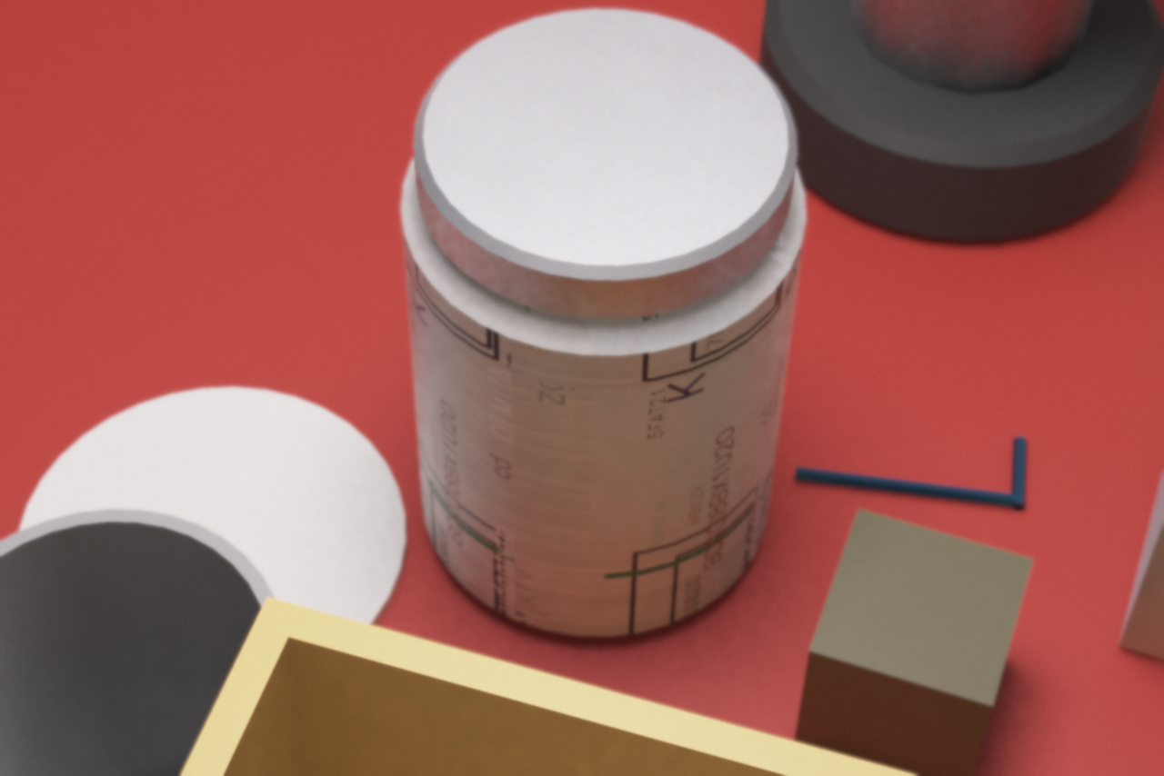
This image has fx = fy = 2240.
<question>Is the hex key @ (934,489) or is the jar @ (600,315) the farther one from the camera?</question>
<answer>the hex key</answer>
<question>From where this photo was taken, how far away is the block @ (910,648)? I need it in cm.</question>
<answer>around 47 centimetres</answer>
<question>Point (153,702) vs point (782,433), which is nearer the lens?</question>
<answer>point (153,702)</answer>
<question>What distance separates the jar @ (600,315) from the block @ (910,648)? I need it in cm.</question>
<answer>around 10 centimetres</answer>
<question>Compute the depth of point (38,640) in camera coordinates. I need it in cm.</question>
<answer>around 44 centimetres</answer>
<question>If you stretched a string from point (153,702) straight to the hex key @ (934,489), how long would it be? I need it in cm.</question>
<answer>around 19 centimetres</answer>
<question>Depth comparison between point (727,565) and point (135,532): which is farther?</question>
<answer>point (727,565)</answer>
<question>Not the pixel distance, the real one: how far is point (871,752) from point (727,565)? I need it in cm.</question>
<answer>around 5 centimetres</answer>
